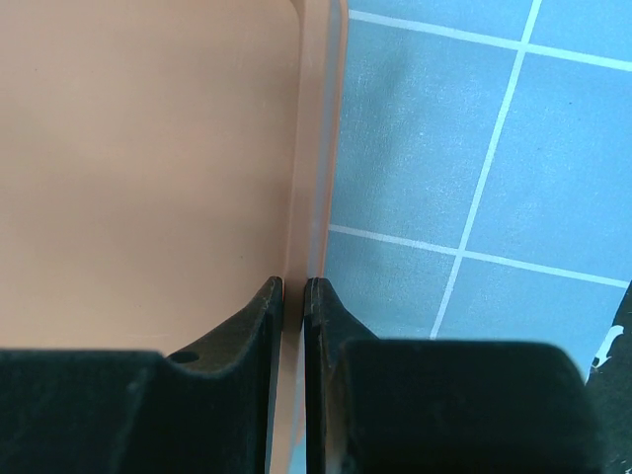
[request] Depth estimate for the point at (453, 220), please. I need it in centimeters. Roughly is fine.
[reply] 16 cm
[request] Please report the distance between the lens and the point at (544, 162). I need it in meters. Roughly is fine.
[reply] 0.15 m
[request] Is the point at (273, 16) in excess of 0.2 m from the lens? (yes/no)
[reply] No
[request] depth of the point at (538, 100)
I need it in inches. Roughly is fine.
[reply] 6 in
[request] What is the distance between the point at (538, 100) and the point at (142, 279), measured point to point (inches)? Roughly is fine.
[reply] 7 in
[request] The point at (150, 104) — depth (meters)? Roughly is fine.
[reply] 0.14 m
